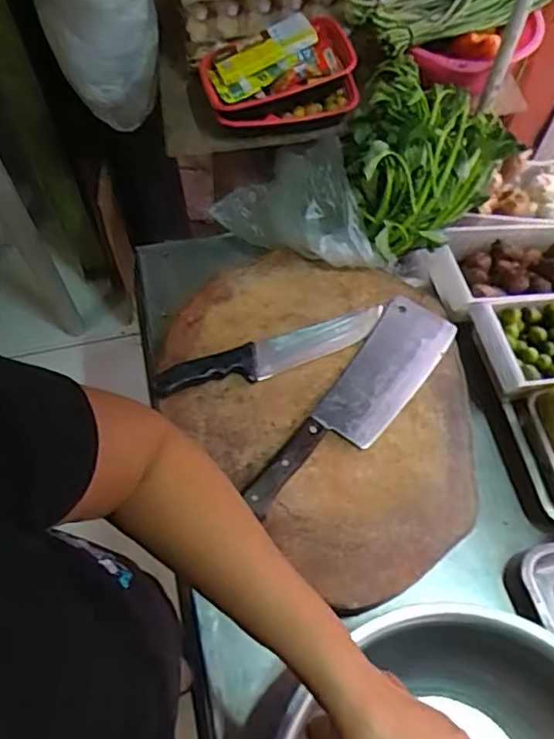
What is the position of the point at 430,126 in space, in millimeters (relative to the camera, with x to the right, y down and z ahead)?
(193, -306, 767)

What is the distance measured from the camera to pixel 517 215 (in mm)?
896

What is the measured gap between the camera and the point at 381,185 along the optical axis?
80.8 cm

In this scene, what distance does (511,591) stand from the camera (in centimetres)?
74.9

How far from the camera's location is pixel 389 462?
729 millimetres

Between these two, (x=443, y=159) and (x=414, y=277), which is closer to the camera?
(x=443, y=159)

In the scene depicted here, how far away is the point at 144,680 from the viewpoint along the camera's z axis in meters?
0.538

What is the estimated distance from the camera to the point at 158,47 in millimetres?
967

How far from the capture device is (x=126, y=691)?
0.538 meters

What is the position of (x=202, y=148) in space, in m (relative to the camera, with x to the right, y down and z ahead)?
(-0.109, -0.321, 0.881)

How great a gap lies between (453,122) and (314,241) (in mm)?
227

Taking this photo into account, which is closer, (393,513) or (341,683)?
(341,683)

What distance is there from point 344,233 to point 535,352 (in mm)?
285

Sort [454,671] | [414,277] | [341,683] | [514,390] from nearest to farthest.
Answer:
[341,683] < [454,671] < [514,390] < [414,277]

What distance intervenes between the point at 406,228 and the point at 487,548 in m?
0.420

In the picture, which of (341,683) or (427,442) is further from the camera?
(427,442)

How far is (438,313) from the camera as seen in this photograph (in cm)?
81.3

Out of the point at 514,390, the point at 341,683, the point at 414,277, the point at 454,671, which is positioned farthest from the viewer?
the point at 414,277

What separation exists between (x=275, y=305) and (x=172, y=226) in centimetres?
62.7

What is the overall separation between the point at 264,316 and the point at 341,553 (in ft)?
1.015

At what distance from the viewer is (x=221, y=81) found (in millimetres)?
858

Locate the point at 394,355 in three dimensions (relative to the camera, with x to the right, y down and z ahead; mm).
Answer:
(149, -18, 781)

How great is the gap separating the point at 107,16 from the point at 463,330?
642 millimetres
